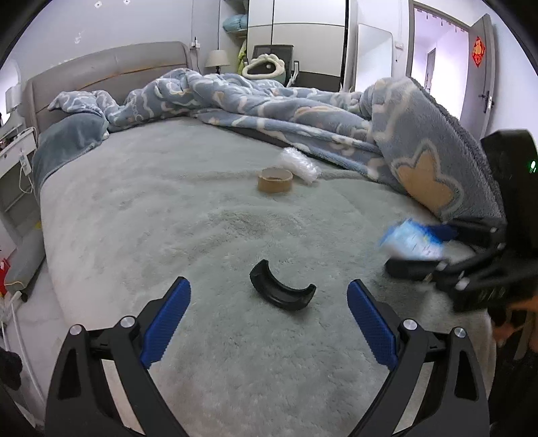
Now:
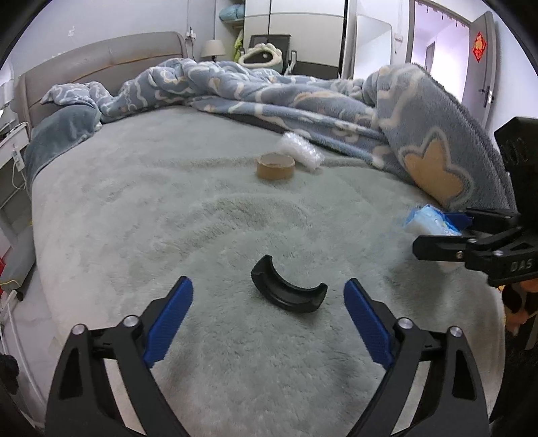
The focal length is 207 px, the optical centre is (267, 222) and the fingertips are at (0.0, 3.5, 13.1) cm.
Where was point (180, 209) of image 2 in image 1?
[188, 219]
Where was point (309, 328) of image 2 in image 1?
[299, 324]
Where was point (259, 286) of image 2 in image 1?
[257, 286]
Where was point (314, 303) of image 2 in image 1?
[303, 301]
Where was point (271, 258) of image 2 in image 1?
[267, 262]
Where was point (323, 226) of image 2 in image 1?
[317, 236]
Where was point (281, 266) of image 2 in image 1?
[276, 269]
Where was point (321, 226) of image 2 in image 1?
[315, 236]
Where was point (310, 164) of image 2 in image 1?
[308, 178]
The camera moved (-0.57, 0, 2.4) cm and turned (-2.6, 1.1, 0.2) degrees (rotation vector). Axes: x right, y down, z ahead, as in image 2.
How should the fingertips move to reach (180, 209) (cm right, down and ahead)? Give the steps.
Same point in image 1: (188, 219)
Lens distortion: small
Without the rotation = (188, 219) rotated by (2.6, -1.1, -0.2) degrees = (183, 210)
Shift in x = 183 - 180 = 3 px, too small to triangulate
Depth by eye ≈ 21.2 cm
Right of the camera ≈ -9.5 cm
Down from the camera ≈ -1.4 cm
Offset = (right, down, depth) - fingertips = (-9.5, -1.4, 21.2) - (0.0, 3.5, 13.1) = (-9.5, -4.9, 8.1) cm
Between the fingers? no
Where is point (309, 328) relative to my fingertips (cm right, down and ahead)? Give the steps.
Same point in image 1: (299, 324)
Lens distortion: significant, but it mostly cancels in the depth
Without the rotation = (299, 324) rotated by (2.6, -1.1, -0.2) degrees = (295, 312)
Shift in y = 312 - 328 = -16 px
Pixels from centre = 312 - 222 = 90 px
Depth = (focal length * move down - pixels from centre * move ahead) / shift = (207 * 0 - 90 * 2.4) / (-16) = (0 - 216) / (-16) = -216 / (-16) = 13.5 cm
Right of the camera ≈ 3.1 cm
Down from the camera ≈ 7.7 cm
Offset = (right, down, depth) - fingertips = (3.1, 7.7, 13.5) - (0.0, 3.5, 13.1) = (3.1, 4.2, 0.4) cm
Between the fingers? no
